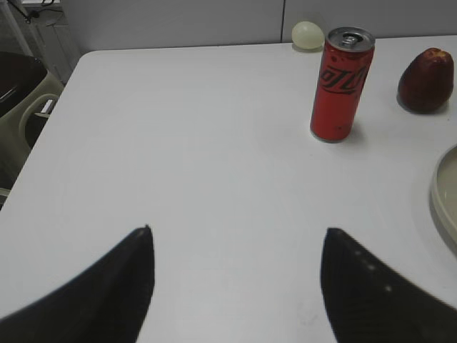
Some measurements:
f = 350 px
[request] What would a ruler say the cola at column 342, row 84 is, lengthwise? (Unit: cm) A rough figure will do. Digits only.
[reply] 14
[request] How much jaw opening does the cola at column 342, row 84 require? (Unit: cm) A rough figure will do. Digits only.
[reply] 5
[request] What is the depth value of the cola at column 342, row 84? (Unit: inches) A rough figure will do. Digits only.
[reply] 16
